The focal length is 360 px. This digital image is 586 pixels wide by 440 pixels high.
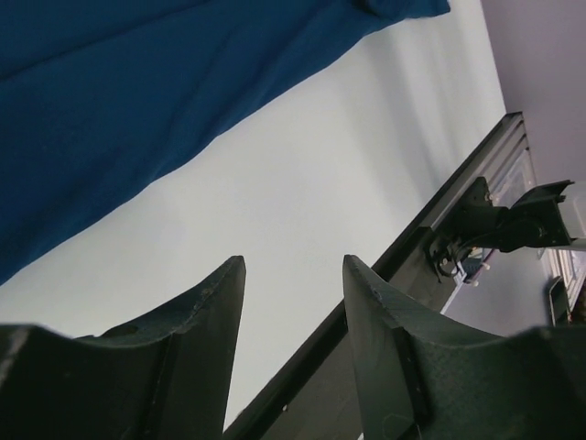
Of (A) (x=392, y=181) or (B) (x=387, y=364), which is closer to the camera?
(B) (x=387, y=364)

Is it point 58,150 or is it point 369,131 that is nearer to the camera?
point 58,150

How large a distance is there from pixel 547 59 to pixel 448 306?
1.520 ft

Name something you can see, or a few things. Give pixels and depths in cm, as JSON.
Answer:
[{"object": "navy cloth", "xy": [119, 101], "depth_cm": 25.4}]

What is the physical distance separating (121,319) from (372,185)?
0.996 ft

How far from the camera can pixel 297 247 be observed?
36.6cm

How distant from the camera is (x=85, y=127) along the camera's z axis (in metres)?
0.242

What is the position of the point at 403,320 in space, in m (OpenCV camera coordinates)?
(0.025, 0.022, 0.082)

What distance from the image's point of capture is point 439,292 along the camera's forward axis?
528 millimetres

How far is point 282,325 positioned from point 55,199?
22.6cm

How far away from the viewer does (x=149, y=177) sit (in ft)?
0.866

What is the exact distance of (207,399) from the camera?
90 millimetres

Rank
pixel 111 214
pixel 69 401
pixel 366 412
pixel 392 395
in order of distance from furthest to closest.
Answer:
1. pixel 111 214
2. pixel 366 412
3. pixel 392 395
4. pixel 69 401

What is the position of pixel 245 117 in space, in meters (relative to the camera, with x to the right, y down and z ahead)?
(-0.045, -0.094, 0.320)

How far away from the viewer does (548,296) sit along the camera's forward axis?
0.817 m

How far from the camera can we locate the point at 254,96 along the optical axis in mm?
312

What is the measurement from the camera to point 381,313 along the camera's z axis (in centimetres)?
8.7

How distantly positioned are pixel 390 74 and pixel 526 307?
602mm
